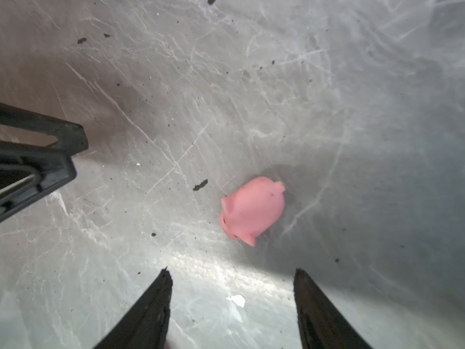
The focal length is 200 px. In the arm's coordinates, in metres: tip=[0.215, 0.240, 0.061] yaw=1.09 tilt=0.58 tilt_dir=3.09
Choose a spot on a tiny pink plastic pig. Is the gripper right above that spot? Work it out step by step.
Tiny pink plastic pig: pixel (253, 207)
Where the gripper would land: (248, 246)
Gap right in the image ≈ 0.008 m
Gap up in the image ≈ 0.029 m
Image right, in the arm's axes = (cos(yaw), sin(yaw)) = (cos(1.09), sin(1.09)) = (0.462, 0.887)
Image up, in the arm's axes = (-sin(yaw), cos(yaw)) = (-0.887, 0.462)
Move = gap right · image right + gap up · image up = 0.008 · (0.462, 0.887) + 0.029 · (-0.887, 0.462) = (-0.022, 0.020) m
Goal = tip + move = (0.215, 0.240) + (-0.022, 0.020) = (0.193, 0.260) m
Length of the move = √((-0.022)² + 0.020²) = 0.030 m
Lined up (within 0.02 m)? 0.030 ≥ 0.02, so no
